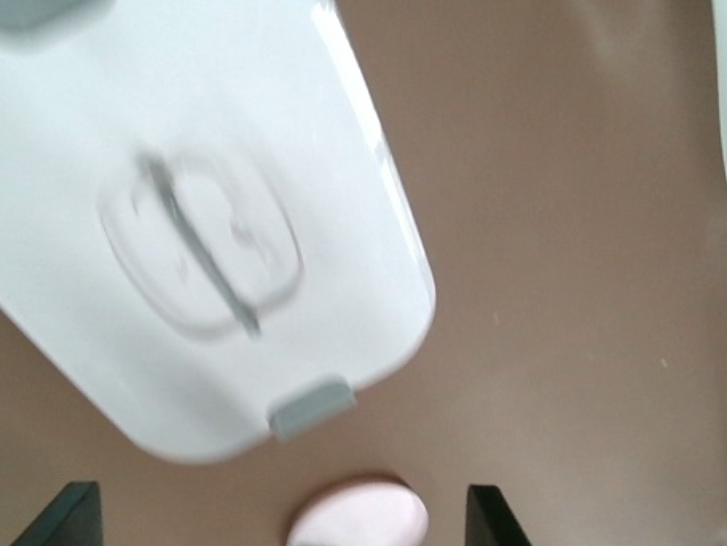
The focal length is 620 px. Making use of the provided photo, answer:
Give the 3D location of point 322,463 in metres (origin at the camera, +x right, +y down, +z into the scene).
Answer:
(-0.047, 0.217, 0.698)

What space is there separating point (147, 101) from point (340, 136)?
105mm

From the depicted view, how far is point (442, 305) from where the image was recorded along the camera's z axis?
2.084ft

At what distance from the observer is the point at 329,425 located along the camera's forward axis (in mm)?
670

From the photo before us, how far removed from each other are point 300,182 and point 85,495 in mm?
242

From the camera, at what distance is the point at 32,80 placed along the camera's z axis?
28.0 centimetres

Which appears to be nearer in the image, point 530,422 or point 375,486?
point 375,486

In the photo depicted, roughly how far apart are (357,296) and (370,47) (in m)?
0.20

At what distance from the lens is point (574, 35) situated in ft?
1.75

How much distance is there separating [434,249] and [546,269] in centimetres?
13.8

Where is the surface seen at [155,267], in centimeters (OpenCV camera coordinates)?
(-12.0, -0.3, 34.9)

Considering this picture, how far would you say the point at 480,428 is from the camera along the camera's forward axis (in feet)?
2.48

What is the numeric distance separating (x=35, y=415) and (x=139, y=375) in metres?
0.24

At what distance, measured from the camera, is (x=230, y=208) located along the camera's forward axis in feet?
1.14

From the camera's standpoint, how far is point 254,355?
1.307ft

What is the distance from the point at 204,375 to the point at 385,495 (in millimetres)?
426

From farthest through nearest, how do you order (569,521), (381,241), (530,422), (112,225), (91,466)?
(569,521), (530,422), (91,466), (381,241), (112,225)

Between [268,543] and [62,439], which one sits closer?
[62,439]

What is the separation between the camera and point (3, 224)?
0.31 metres

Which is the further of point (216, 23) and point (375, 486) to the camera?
point (375, 486)

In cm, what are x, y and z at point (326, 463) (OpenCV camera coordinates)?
(-4.3, 21.7, 69.9)

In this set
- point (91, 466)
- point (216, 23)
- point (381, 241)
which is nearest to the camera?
point (216, 23)

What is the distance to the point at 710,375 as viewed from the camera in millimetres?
859
